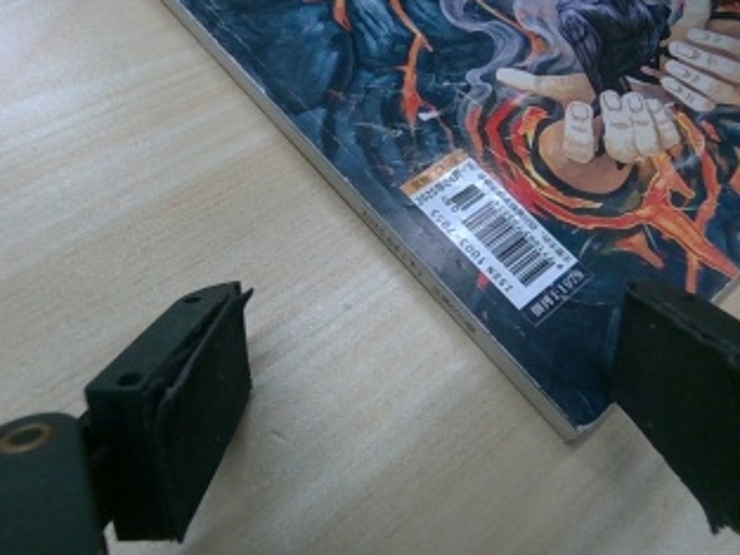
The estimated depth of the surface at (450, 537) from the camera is 9.5 cm.
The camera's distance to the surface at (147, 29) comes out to 15.0 cm.
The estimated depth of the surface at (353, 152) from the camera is 12.3 cm.
